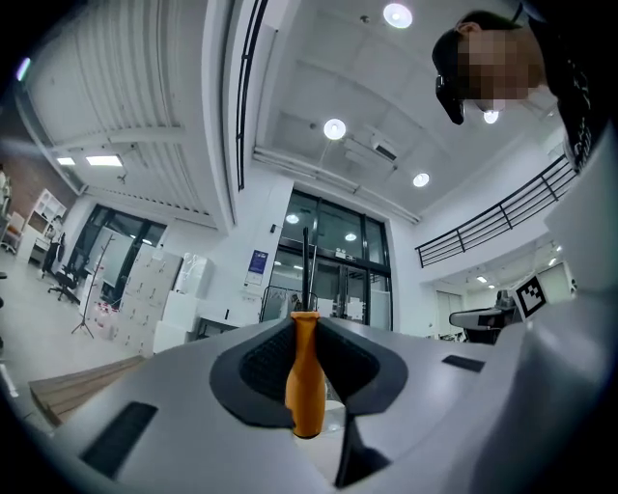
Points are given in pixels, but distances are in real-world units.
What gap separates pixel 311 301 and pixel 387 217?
3.87 metres

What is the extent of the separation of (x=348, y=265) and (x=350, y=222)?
1.53m

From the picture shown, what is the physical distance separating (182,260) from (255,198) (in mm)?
2051

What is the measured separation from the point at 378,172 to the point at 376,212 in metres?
1.43

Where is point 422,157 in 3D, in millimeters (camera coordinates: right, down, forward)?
(3779, -2886, 3506)

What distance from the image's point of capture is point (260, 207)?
125.76 inches

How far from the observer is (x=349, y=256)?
374.5 centimetres

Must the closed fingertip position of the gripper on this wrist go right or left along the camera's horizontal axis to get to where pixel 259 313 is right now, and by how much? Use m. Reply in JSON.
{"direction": "left", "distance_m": 0.822}

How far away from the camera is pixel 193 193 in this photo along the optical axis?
6.915 feet

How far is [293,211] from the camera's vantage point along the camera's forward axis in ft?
12.69

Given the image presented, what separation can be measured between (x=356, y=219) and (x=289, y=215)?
2.31 metres

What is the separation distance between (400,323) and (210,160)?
4969 mm

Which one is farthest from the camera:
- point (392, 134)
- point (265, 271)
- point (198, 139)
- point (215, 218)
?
point (392, 134)

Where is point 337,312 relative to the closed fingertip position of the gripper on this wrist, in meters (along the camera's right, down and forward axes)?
(0.729, 1.450, 3.023)

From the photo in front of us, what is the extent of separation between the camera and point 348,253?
3.96 meters

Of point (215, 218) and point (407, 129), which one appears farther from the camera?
point (407, 129)

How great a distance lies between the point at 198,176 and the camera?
4.851 feet

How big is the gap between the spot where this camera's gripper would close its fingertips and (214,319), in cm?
256.8

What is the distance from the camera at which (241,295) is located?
2.39 m

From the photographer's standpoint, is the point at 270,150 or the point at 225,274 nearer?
the point at 225,274

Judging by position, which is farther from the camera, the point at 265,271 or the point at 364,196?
the point at 364,196

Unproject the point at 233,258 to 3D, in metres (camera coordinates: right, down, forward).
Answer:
(-1.364, 0.214, 2.586)

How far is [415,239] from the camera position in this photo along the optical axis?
15.282 ft

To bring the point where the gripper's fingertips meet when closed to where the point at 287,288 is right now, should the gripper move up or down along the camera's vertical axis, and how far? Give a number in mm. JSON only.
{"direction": "down", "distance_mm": 763}

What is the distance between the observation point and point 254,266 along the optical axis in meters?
2.66

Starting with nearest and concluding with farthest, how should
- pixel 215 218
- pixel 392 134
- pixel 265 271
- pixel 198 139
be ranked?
1. pixel 198 139
2. pixel 215 218
3. pixel 265 271
4. pixel 392 134

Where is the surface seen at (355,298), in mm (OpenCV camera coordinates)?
(1257, 1296, 3406)
